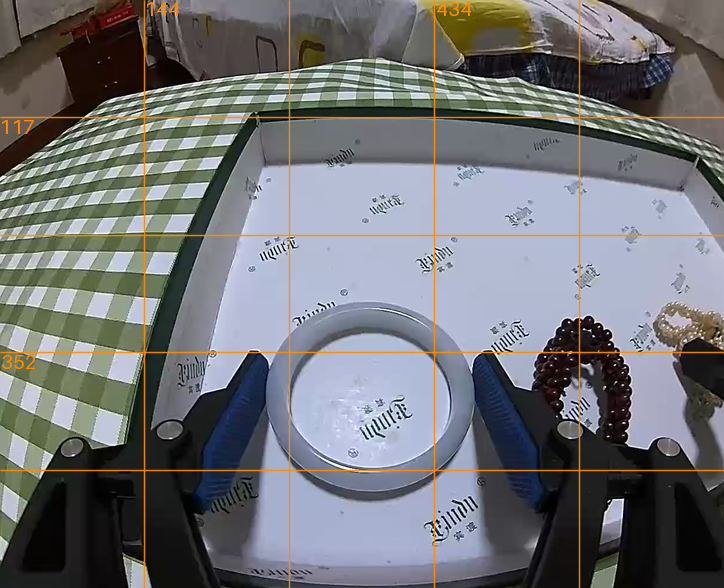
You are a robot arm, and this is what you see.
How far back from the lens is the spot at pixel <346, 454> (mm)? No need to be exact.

roughly 112 mm

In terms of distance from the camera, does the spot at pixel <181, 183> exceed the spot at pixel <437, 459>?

yes

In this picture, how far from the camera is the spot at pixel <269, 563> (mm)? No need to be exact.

roughly 89 mm

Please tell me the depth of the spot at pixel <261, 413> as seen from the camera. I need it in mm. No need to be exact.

roughly 119 mm

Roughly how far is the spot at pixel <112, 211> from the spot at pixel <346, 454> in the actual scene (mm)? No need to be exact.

roughly 200 mm

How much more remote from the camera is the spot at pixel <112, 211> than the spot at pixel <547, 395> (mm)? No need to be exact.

roughly 76 mm

